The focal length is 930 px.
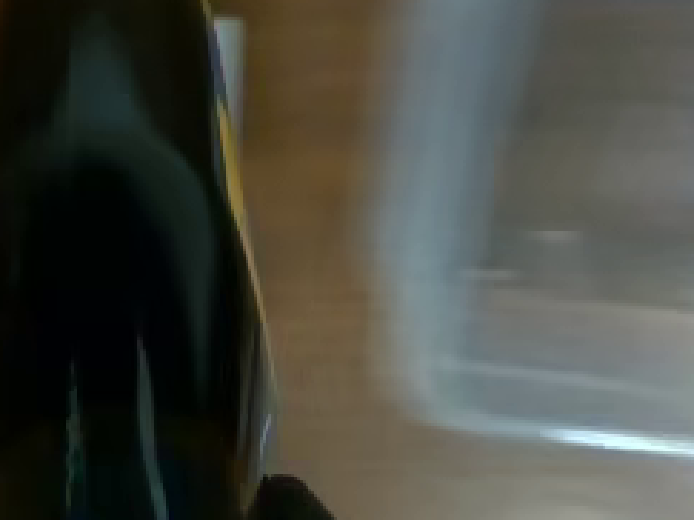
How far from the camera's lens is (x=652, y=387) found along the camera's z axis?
382 millimetres

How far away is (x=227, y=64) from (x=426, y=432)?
0.518ft

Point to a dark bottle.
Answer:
[92, 255]

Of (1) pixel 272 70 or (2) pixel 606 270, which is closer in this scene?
(1) pixel 272 70

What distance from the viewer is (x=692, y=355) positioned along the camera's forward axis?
38.1 cm

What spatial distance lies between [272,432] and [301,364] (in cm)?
2.9

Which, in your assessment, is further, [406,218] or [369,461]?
[369,461]

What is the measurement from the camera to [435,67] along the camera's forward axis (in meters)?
0.33

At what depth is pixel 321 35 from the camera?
0.32m

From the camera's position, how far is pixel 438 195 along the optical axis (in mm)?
343

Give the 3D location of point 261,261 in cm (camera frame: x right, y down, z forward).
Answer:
(-3.2, 0.0, 33.6)

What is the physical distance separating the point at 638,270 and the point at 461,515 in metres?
0.11

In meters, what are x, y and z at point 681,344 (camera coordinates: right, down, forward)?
(0.119, 0.030, 0.379)

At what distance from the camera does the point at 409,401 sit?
0.36 metres

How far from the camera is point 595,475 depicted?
0.39 m

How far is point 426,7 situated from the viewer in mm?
323

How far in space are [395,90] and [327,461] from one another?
0.14m

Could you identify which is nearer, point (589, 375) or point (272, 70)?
point (272, 70)
